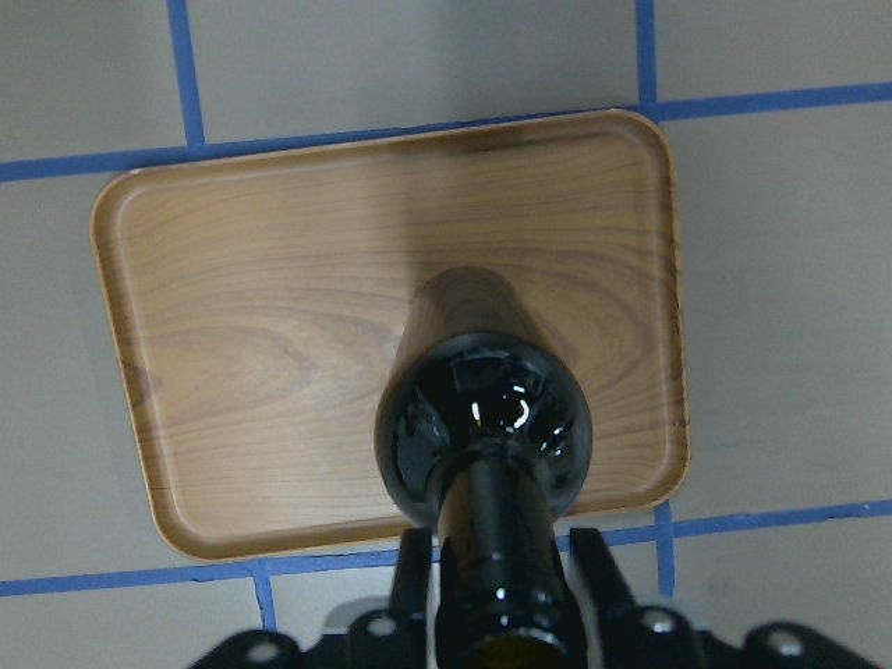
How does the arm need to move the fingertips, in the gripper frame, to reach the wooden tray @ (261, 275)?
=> Left by 4.6 inches, up by 2.8 inches, forward by 7.9 inches.
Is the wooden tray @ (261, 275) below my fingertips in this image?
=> No.
